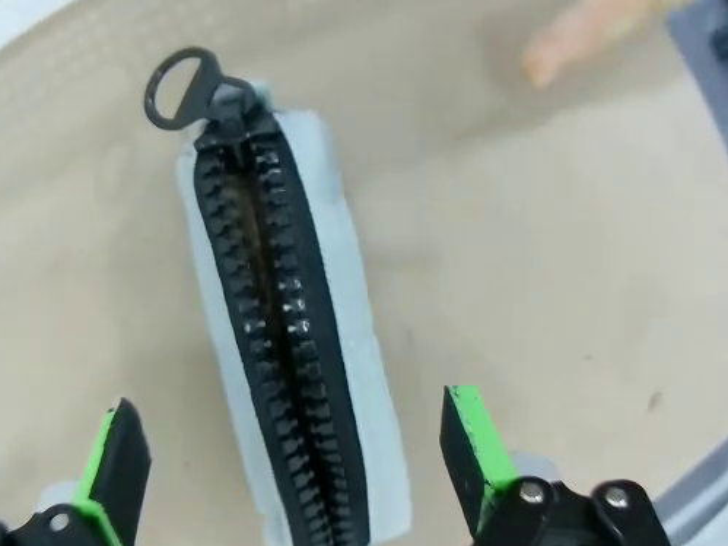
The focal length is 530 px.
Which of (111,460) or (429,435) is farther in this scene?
(429,435)

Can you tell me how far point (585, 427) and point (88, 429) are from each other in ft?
0.903

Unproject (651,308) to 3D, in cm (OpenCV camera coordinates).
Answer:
(16.3, 1.9, 27.1)

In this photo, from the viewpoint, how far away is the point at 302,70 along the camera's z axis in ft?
0.852

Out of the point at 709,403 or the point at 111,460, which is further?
the point at 709,403

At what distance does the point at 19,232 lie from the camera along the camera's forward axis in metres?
0.253

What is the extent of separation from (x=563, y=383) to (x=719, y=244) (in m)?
0.129

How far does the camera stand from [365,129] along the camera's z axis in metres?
0.266

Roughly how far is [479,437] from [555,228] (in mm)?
178

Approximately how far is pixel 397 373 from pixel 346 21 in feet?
0.612

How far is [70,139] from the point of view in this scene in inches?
10.01

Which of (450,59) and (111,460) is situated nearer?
(111,460)

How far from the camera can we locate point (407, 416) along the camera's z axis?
0.274m

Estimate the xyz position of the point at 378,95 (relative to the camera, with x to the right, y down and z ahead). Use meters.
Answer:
(0.008, -0.091, 0.264)

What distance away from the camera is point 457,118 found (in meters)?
0.266

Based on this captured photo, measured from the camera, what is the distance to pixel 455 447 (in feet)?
0.426

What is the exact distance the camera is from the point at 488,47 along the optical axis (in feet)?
0.857

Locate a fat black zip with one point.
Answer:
(273, 358)
